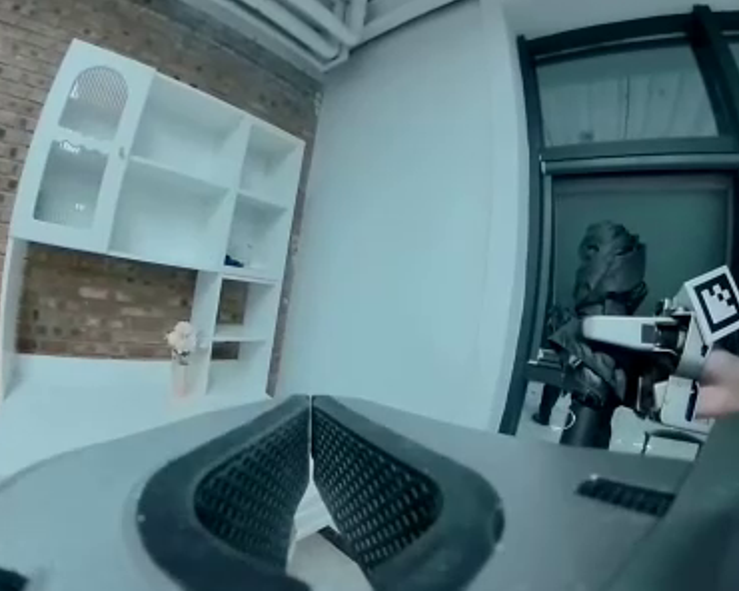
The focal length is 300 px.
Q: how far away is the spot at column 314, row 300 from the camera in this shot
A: 1534 millimeters
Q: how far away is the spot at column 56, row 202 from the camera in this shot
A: 537 millimeters
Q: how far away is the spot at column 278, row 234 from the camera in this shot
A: 1231 millimeters
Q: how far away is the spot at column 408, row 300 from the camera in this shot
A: 1224 millimeters
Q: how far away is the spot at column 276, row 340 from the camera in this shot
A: 1640 millimeters
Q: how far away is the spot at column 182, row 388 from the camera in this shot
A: 990 millimeters
